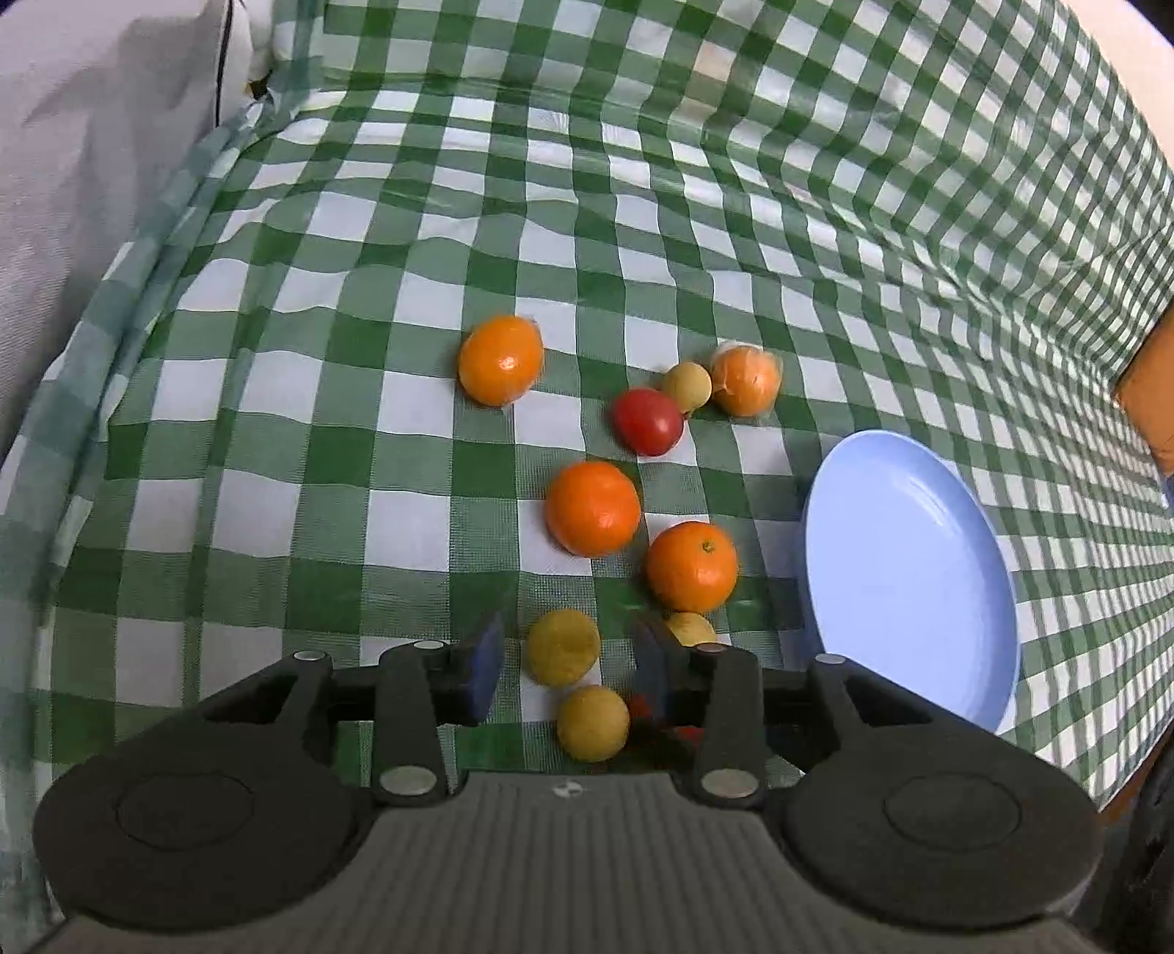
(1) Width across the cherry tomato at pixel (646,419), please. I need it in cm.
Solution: 3.4 centimetres
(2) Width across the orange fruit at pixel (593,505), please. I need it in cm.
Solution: 3.8 centimetres
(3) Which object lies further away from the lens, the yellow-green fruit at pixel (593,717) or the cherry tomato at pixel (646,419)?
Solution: the cherry tomato
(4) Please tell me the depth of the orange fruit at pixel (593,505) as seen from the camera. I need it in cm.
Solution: 21.2 centimetres
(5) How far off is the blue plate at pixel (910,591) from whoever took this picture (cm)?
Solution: 27.5 centimetres
